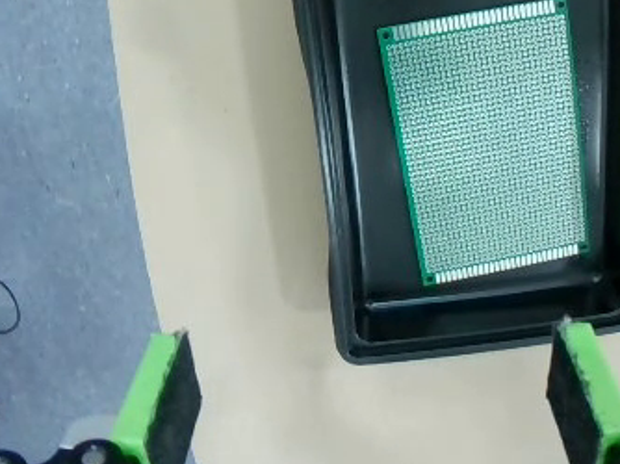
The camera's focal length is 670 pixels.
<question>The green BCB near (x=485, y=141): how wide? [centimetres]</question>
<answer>8.0 centimetres</answer>
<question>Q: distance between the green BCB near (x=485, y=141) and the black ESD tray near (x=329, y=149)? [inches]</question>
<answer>2.8 inches</answer>
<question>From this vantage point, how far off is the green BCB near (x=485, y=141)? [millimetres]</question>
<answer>283 millimetres</answer>
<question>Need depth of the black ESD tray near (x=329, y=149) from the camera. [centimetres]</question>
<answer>25.0 centimetres</answer>
